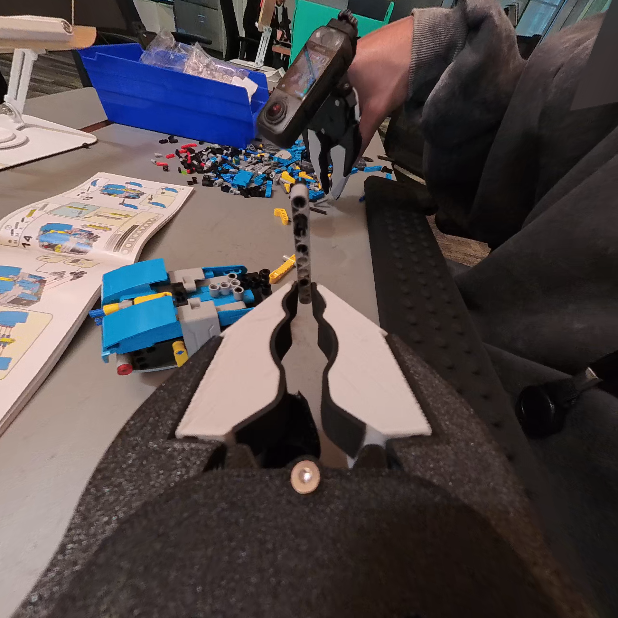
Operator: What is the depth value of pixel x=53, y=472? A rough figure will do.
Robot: 15 centimetres
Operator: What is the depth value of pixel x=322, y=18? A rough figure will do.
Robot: 106 centimetres
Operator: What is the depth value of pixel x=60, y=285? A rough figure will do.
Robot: 21 centimetres
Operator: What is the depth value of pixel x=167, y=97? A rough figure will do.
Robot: 46 centimetres
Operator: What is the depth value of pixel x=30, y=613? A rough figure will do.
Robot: 4 centimetres
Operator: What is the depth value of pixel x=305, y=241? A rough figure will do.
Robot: 12 centimetres
